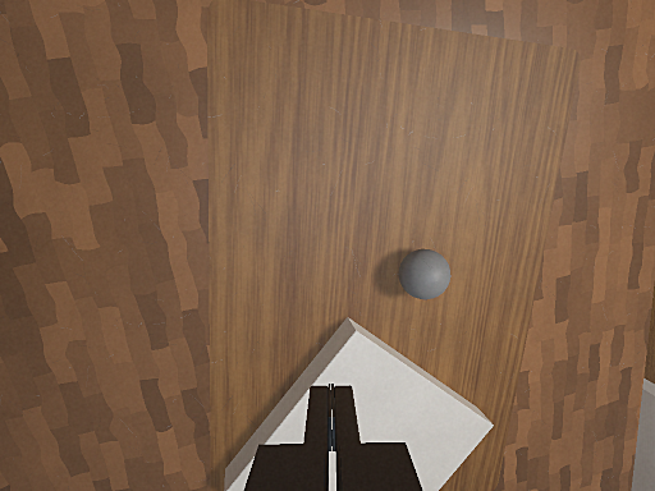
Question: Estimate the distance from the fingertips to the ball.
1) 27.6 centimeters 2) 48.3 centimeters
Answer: 1)

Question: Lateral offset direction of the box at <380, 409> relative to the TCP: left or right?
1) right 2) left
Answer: 1)

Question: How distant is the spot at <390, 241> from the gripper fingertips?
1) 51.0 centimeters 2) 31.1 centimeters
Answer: 2)

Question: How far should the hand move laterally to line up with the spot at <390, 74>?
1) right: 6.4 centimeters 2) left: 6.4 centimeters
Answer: 1)

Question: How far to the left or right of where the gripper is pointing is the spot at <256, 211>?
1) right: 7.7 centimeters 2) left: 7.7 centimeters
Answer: 2)

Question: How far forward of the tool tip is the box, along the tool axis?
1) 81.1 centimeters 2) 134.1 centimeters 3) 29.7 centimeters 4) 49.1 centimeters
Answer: 3)

